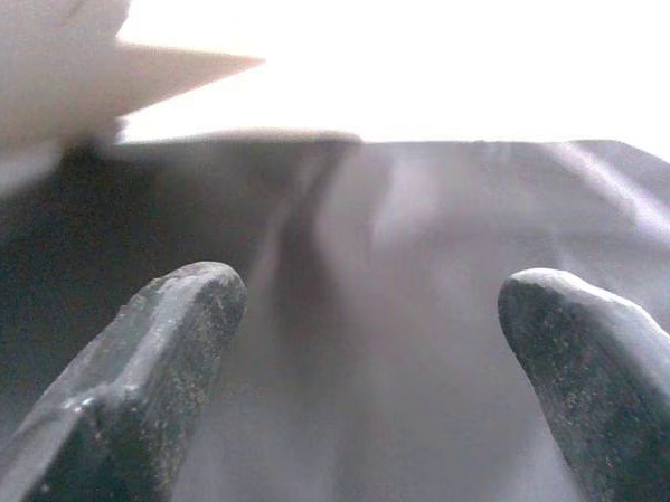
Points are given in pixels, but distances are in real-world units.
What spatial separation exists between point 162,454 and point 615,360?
0.07 m

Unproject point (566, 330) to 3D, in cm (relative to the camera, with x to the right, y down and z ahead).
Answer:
(3.9, 1.3, 7.7)

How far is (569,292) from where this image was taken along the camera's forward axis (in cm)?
8.1

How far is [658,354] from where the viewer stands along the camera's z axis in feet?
0.21

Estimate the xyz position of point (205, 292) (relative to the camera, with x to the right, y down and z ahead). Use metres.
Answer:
(-0.023, 0.007, 0.081)

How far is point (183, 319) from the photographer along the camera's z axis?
0.236 feet

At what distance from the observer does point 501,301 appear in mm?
104

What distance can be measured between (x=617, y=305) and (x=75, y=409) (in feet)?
0.27

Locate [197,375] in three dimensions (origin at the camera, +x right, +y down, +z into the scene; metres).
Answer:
(-0.024, 0.021, 0.078)

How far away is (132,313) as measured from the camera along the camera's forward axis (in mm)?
76

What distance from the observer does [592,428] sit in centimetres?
7.0

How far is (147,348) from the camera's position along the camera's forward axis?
0.06 meters

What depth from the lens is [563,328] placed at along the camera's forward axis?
7.8 centimetres

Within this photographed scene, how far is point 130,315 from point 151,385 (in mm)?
18

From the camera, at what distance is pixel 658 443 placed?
0.06 metres
